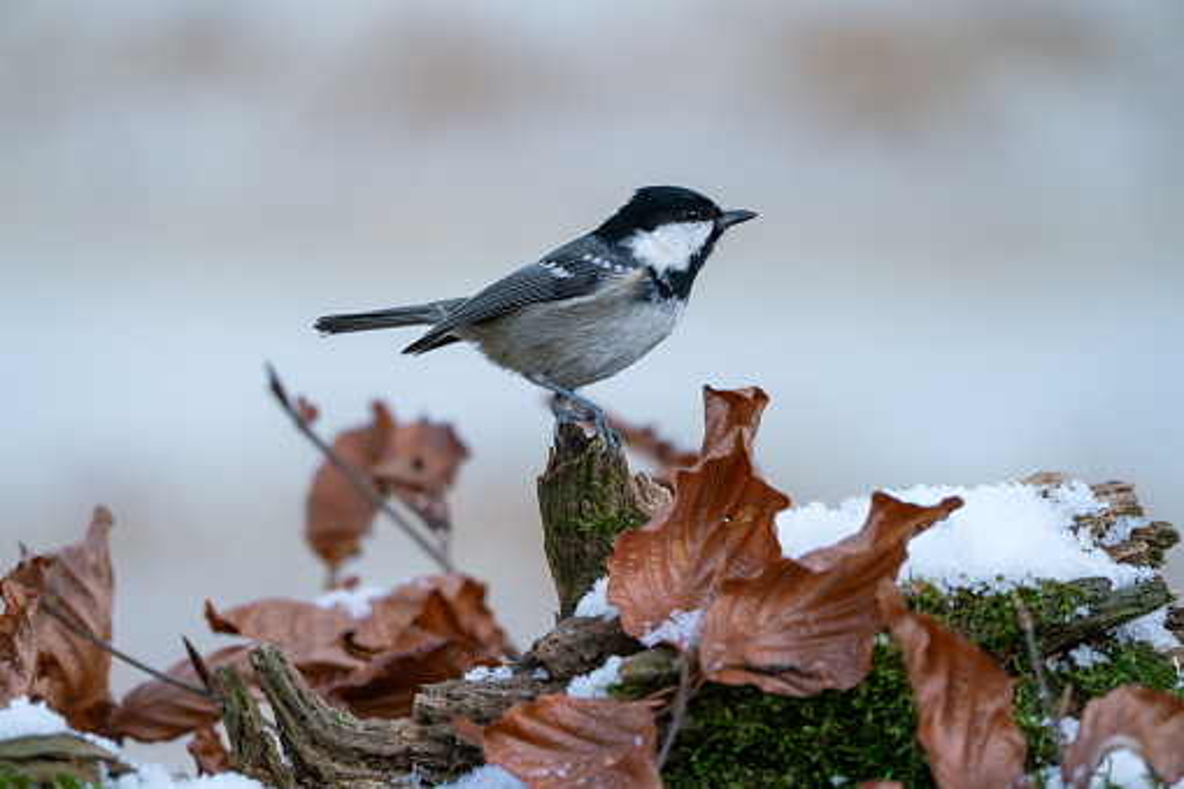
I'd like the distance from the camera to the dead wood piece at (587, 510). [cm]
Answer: 45
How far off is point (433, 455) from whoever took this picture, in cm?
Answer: 57
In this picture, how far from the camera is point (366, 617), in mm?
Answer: 509
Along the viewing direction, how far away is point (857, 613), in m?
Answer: 0.37
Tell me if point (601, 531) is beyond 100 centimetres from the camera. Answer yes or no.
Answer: no
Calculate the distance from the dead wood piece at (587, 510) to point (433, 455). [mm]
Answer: 129
